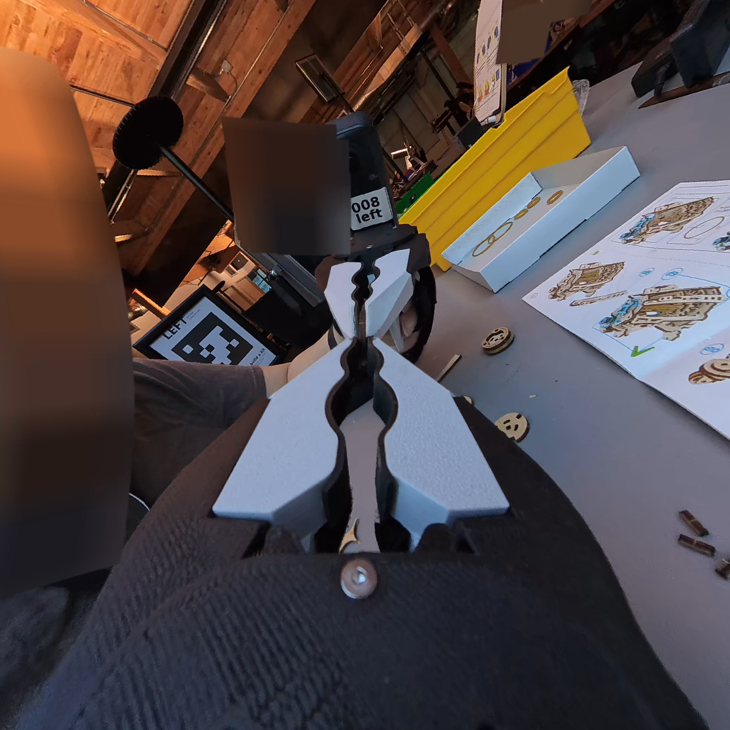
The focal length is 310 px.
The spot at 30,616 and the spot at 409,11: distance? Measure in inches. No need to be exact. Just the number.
293
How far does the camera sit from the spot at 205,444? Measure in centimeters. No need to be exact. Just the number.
37
